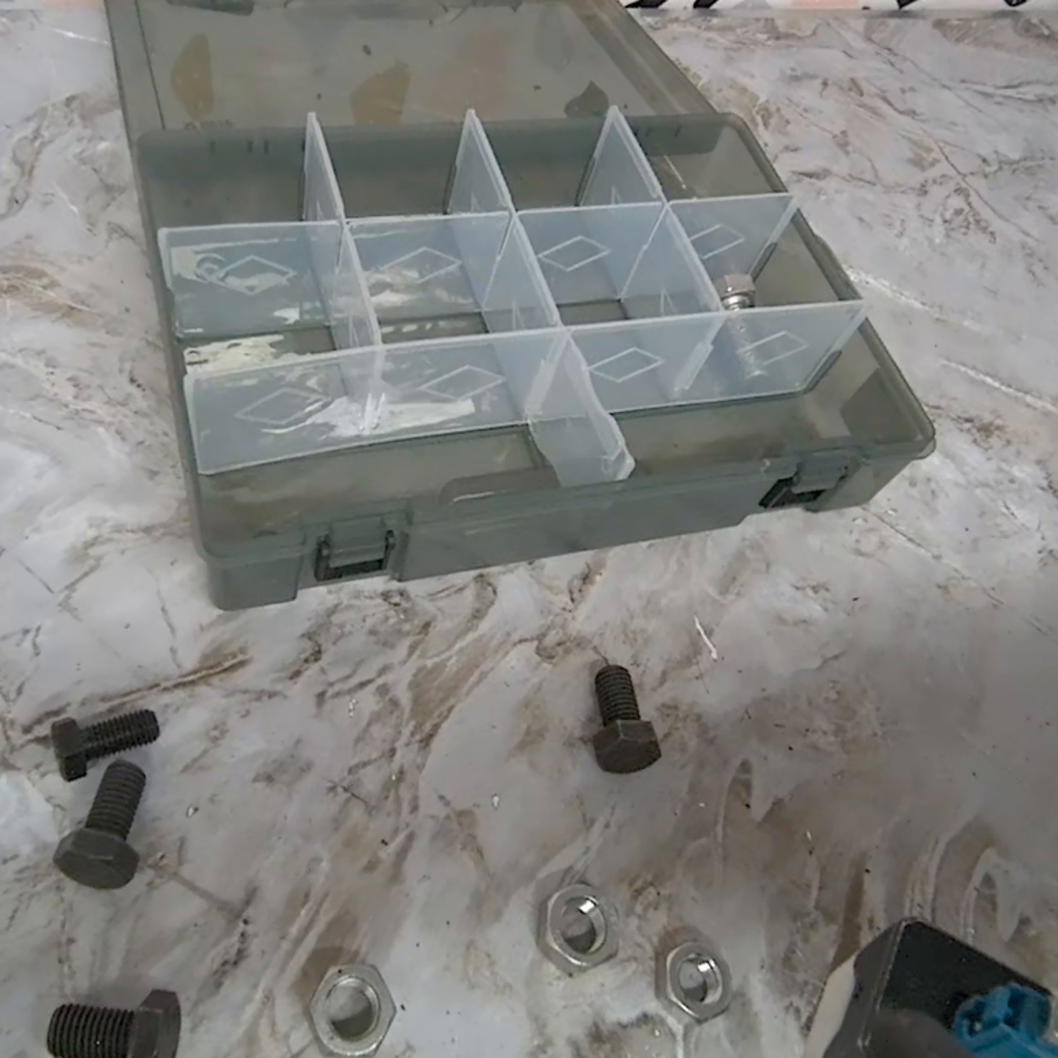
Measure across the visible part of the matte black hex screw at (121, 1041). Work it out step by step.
True span ≈ 3.6 cm
Edges: (47, 1041), (178, 1041)
Span in the image = 178 - 47 = 131 px
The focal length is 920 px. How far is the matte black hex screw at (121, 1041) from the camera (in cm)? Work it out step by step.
Distance from the camera = focal length * true span / span in the image = 920 * 3.6 / 131 = 25.3 cm
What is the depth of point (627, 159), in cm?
42.5
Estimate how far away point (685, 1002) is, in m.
0.290
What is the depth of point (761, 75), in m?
0.571
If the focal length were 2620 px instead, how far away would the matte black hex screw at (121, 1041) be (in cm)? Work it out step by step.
Distance from the camera = focal length * true span / span in the image = 2620 * 3.6 / 131 = 72.0 cm
